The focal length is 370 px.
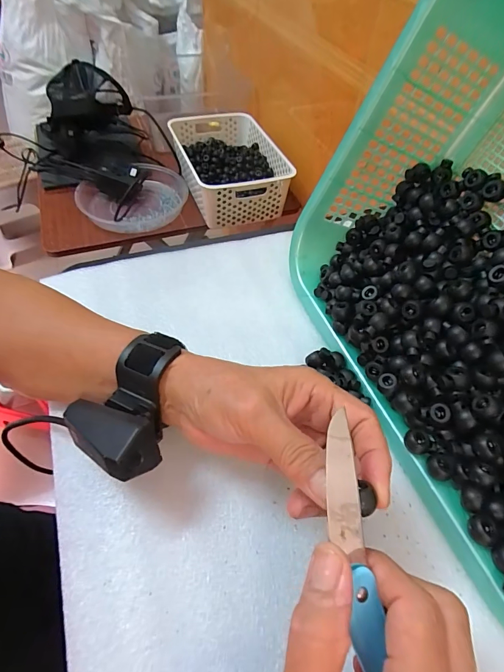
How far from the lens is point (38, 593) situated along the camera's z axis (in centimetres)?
37.8

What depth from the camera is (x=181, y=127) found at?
34.46 inches

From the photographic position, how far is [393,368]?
11.47 inches

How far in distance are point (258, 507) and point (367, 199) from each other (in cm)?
29.9

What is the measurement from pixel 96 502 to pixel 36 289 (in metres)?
0.172

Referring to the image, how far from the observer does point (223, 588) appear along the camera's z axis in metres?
0.229

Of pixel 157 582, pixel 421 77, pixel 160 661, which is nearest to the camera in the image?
pixel 160 661

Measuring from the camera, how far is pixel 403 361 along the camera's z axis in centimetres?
28.9

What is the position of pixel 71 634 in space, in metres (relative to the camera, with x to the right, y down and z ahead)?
(-0.102, 0.168, 0.213)

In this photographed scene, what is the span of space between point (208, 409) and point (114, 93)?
926 mm

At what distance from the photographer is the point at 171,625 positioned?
0.715 feet

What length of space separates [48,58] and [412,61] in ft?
5.445

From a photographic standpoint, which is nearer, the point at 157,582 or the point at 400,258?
the point at 157,582

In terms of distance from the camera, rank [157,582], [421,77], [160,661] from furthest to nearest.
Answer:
1. [421,77]
2. [157,582]
3. [160,661]

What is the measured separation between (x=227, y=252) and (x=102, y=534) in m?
0.291

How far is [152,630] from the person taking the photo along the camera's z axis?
21.6 cm

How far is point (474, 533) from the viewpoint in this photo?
236mm

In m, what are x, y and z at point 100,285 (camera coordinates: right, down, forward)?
(-0.155, -0.052, 0.377)

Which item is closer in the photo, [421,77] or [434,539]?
[434,539]

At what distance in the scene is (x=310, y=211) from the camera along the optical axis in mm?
359

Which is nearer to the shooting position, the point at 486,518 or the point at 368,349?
the point at 486,518

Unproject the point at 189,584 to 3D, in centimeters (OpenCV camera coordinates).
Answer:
(-3.8, 15.3, 23.0)

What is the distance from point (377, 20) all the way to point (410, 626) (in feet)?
2.714
